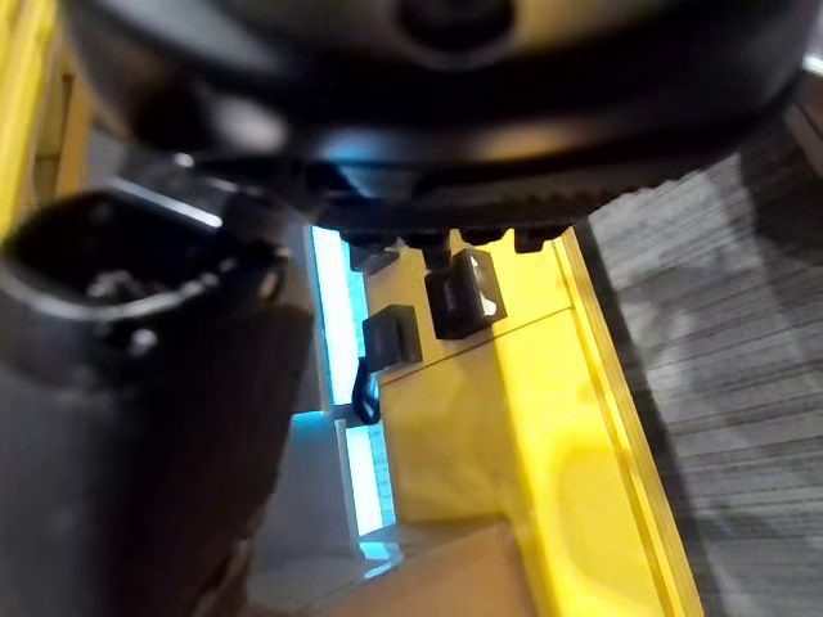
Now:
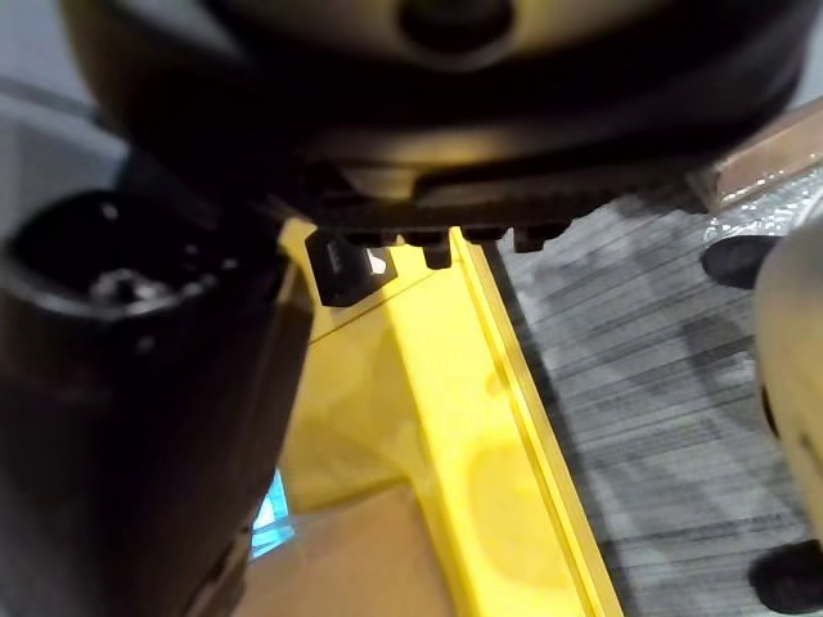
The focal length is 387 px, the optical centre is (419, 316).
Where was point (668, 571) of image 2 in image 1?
out of view
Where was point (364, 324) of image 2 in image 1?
[473, 356]
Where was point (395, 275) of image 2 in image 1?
[504, 315]
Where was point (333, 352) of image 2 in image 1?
[441, 379]
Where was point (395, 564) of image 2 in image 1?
[489, 596]
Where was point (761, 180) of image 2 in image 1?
out of view
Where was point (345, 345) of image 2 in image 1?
[453, 373]
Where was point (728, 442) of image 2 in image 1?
out of view
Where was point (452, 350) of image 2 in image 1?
[561, 394]
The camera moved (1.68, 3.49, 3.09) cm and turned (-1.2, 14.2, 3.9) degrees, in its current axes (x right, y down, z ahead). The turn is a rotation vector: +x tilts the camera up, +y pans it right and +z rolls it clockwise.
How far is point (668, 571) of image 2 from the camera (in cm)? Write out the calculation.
In image 1: out of view, so can't triangulate
Depth ≈ 59.2 cm
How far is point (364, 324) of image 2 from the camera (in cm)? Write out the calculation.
In image 1: (473, 356)
Lens distortion: small
Corrected for the turn = (473, 356) rotated by (1.2, -14.2, -3.9) degrees = (379, 347)
Disparity in y = 347 - 324 = 23 px
Pixels from centre = 347 - 316 = 31 px
Depth = (focal length · move down - pixels from centre · move ahead) / disparity = (387 · 3.49 - 31 · 3.09) / 23 = (1350.63 - 95.79) / 23 = 1254.84 / 23 = 54.6 cm
